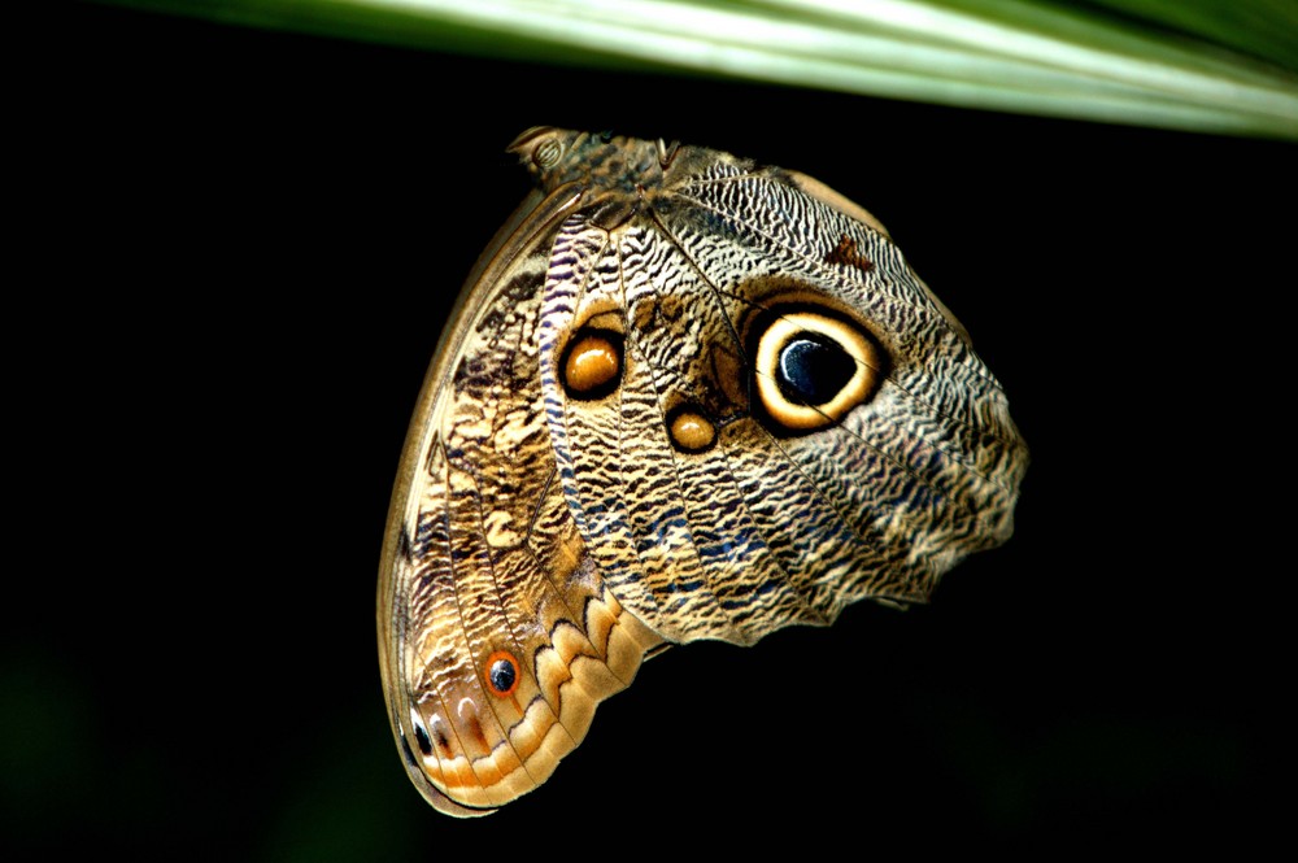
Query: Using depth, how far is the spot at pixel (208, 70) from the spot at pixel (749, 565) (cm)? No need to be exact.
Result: About 10 centimeters, straight-line.
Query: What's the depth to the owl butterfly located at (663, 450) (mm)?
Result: Close to 144 millimeters.
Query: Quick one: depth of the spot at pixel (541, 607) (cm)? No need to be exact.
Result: 15 centimeters, roughly.
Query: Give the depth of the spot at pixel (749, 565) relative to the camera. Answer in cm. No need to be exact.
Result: 15 centimeters from the camera.
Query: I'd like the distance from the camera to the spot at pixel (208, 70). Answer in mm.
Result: 64 millimeters or so.
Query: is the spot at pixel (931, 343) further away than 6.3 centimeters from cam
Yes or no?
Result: yes
